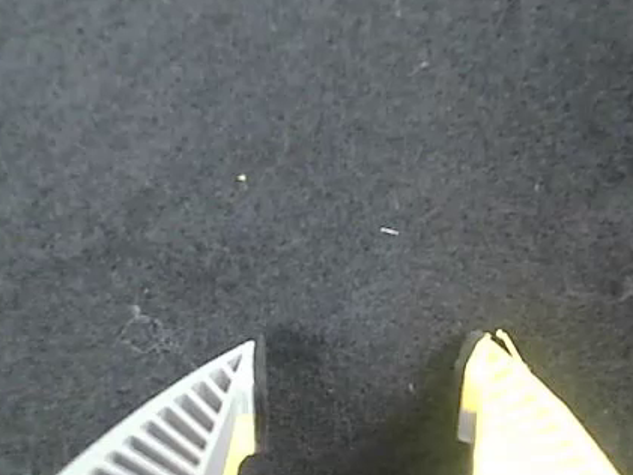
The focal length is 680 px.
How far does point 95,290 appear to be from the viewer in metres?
0.121

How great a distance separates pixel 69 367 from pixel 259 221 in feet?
0.147

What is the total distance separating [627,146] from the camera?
0.394ft

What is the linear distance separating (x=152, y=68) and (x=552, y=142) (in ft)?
0.224

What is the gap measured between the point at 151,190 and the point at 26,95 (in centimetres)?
2.5

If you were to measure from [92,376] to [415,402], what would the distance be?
2.40 inches

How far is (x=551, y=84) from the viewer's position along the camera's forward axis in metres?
0.116

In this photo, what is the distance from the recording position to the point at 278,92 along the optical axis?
114 millimetres

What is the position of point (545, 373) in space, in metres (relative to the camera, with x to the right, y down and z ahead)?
(0.043, 0.026, 0.130)

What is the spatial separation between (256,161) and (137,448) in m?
0.050

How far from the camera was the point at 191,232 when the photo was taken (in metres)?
0.119

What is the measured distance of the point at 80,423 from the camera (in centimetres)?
12.8

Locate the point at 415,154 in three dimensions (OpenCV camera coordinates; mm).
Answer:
(17, -14, 118)

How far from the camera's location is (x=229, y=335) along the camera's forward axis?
0.125m

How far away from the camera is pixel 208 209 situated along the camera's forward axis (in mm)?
118

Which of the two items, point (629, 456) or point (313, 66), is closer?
point (313, 66)

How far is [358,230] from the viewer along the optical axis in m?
0.121

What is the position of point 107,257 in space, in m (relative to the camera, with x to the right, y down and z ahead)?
(-0.037, 0.004, 0.119)

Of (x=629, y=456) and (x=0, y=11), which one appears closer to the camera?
(x=0, y=11)

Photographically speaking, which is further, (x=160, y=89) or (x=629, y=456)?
(x=629, y=456)
